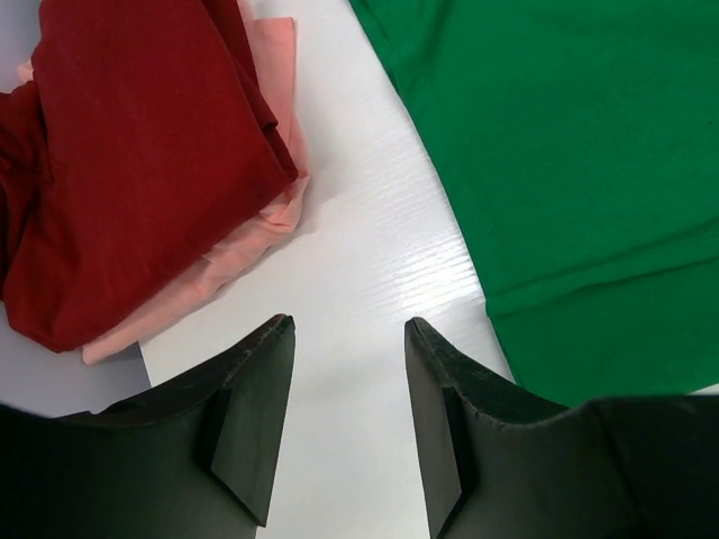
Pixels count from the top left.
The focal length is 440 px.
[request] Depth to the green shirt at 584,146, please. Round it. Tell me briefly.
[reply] Its depth is about 9 in.
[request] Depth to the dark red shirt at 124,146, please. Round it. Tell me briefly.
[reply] Its depth is about 11 in.
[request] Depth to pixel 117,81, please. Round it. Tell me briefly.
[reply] Its depth is about 11 in.
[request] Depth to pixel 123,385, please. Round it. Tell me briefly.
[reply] Its depth is about 14 in.
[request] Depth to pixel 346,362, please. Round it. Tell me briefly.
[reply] Its depth is about 11 in.
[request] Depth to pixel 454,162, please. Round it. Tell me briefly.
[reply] Its depth is about 10 in.
